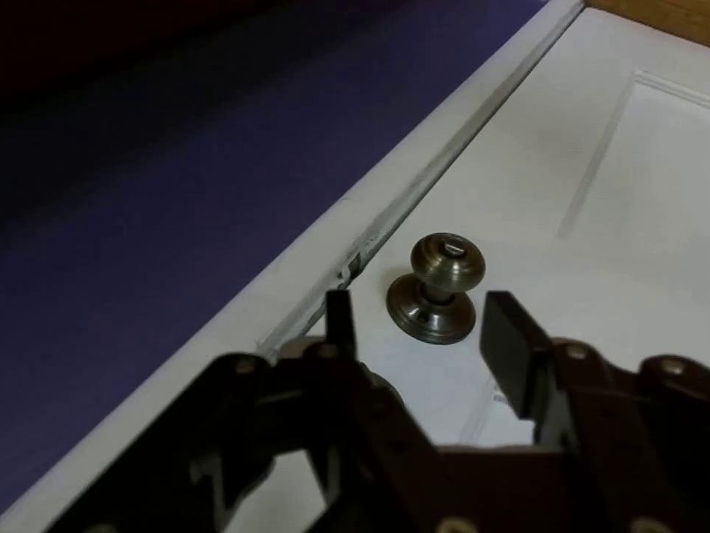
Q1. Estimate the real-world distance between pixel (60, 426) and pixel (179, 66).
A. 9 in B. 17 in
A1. B

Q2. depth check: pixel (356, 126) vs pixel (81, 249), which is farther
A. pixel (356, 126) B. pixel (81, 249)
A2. A

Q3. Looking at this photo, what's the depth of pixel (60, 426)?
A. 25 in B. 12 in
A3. B

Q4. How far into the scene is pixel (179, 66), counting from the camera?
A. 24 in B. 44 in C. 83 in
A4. A

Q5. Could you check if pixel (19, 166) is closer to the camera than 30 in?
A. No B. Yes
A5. B

